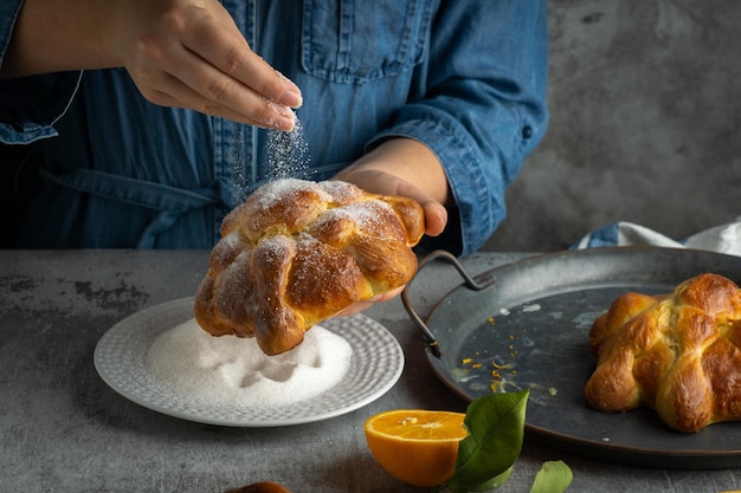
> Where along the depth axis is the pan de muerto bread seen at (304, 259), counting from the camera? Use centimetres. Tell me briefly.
That's 101cm.
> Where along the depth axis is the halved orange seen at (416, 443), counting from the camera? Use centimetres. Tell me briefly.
That's 93cm.
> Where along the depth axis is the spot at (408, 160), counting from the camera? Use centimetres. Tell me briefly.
That's 129cm.
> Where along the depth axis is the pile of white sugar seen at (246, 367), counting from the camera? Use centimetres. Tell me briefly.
That's 106cm.
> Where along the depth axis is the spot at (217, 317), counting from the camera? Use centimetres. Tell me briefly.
That's 103cm.
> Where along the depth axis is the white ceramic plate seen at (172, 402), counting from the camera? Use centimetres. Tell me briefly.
That's 101cm.
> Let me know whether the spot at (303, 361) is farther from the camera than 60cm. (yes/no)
yes
